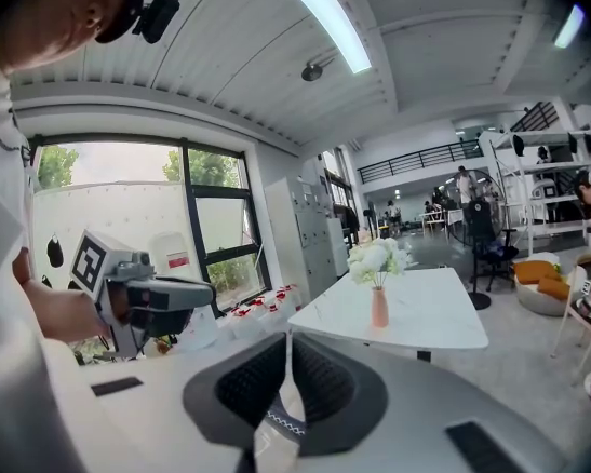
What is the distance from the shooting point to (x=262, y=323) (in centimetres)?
139.9

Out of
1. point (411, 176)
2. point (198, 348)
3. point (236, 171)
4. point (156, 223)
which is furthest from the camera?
point (411, 176)

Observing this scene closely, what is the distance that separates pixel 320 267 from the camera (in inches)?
88.51

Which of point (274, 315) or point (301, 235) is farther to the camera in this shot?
point (301, 235)

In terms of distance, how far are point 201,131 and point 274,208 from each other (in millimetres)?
1344

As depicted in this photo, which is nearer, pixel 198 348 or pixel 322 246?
pixel 198 348

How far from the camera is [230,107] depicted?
68.17 inches

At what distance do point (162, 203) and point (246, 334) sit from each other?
5.305 feet

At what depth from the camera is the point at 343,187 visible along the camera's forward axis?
4710 millimetres

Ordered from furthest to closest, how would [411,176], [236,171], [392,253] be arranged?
[411,176], [236,171], [392,253]

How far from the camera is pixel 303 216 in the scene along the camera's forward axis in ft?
6.905

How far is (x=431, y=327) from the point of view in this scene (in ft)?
1.218

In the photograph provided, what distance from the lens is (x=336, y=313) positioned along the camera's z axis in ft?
2.066

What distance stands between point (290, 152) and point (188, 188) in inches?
76.68

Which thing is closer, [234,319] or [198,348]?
[198,348]

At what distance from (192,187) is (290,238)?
1330 millimetres

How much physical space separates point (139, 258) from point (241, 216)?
7.316 feet

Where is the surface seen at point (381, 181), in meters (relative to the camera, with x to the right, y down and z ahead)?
(2.349, -1.513, 4.106)

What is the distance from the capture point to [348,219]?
13.844ft

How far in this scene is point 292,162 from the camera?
2.978 m

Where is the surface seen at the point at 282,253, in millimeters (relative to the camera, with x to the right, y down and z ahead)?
(-173, 224, 2161)

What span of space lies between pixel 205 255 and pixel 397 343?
1.866m

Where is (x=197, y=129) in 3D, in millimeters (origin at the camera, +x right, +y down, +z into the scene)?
(-1130, -1284, 1562)
